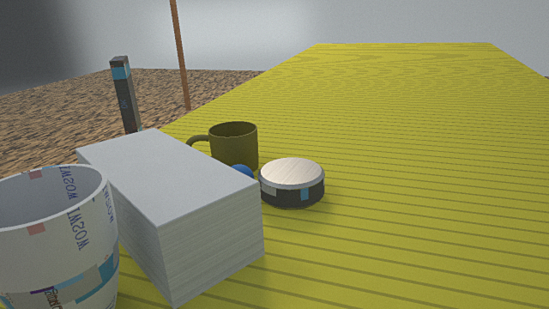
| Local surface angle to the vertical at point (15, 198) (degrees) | 3 degrees |
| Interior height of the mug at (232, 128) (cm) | 5.8 centimetres |
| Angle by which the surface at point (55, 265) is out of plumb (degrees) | 5 degrees |
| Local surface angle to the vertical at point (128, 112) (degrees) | 0 degrees |
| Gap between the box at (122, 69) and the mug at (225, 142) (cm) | 10.9 centimetres |
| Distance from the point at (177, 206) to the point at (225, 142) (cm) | 21.3 centimetres |
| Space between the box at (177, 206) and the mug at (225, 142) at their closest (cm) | 4.3 centimetres |
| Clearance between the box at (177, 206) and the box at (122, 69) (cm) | 11.8 centimetres |
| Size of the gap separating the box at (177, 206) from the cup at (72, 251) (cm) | 1.4 centimetres |
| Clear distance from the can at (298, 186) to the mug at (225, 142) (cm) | 4.3 centimetres |
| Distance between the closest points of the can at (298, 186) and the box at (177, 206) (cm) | 6.1 centimetres |
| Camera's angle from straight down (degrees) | 66 degrees |
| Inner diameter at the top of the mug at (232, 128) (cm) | 6.9 centimetres |
